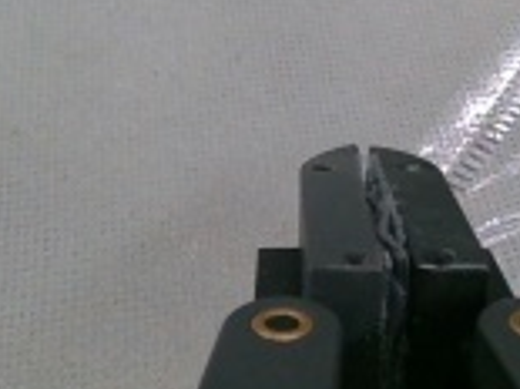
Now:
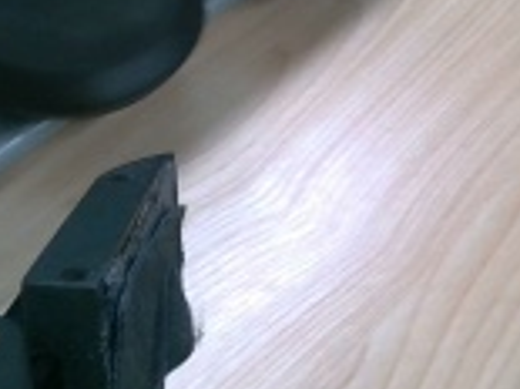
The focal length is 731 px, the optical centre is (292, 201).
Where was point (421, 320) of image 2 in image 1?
out of view
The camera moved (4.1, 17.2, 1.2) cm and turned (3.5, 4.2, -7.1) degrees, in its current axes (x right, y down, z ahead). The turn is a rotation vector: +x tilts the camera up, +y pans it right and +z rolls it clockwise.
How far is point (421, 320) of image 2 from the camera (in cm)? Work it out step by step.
Match in image 1: out of view, so can't triangulate
Depth by eye ≈ 22.9 cm
